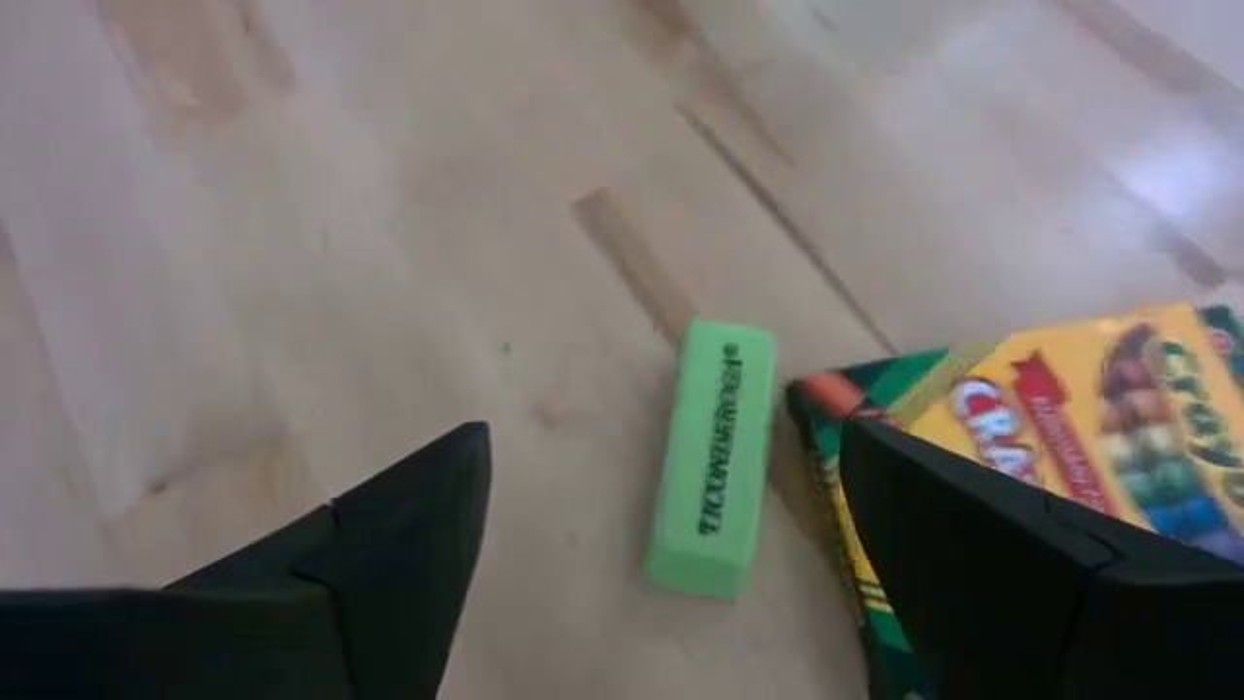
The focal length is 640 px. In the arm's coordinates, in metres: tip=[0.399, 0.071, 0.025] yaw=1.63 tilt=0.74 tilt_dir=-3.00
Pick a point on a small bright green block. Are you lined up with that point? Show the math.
Small bright green block: pixel (710, 461)
Spot straight below the gripper: (677, 481)
Offset right in the image ≈ 0.007 m
Offset up in the image ≈ 0.005 m
Image right, in the arm's axes = (cos(yaw), sin(yaw)) = (cos(1.63), sin(1.63)) = (-0.059, 0.998)
Image up, in the arm's axes = (-sin(yaw), cos(yaw)) = (-0.998, -0.059)
Move = offset right × image right + offset up × image up = 0.007 × (-0.059, 0.998) + 0.005 × (-0.998, -0.059) = (-0.005, 0.007) m
New position = tip + move = (0.399, 0.071) + (-0.005, 0.007) = (0.394, 0.078) m
Length of the move = √((-0.005)² + 0.007²) = 0.009 m
Lined up (within 0.02 m)? 0.009 < 0.02, so yes
